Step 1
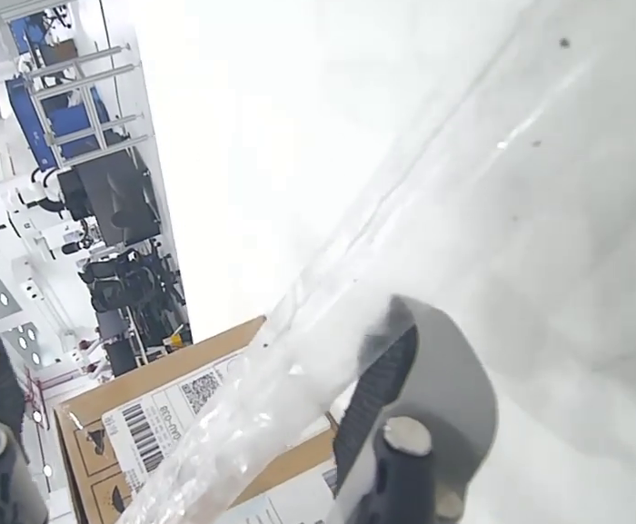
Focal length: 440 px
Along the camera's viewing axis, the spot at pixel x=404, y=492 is 0.071 m out.
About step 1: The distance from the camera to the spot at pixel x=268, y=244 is 0.256 m.
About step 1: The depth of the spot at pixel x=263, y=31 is 0.174 m.
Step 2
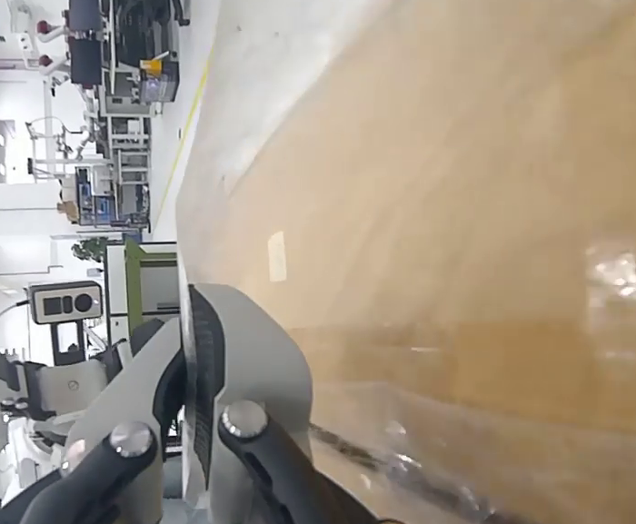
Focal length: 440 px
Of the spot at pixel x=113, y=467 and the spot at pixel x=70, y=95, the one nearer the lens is the spot at pixel x=113, y=467.
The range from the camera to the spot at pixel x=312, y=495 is 0.069 m.
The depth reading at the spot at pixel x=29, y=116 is 5.475 m.
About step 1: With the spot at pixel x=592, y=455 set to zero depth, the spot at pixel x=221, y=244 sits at 0.220 m.
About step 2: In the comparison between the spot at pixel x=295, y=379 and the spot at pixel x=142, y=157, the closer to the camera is the spot at pixel x=295, y=379.
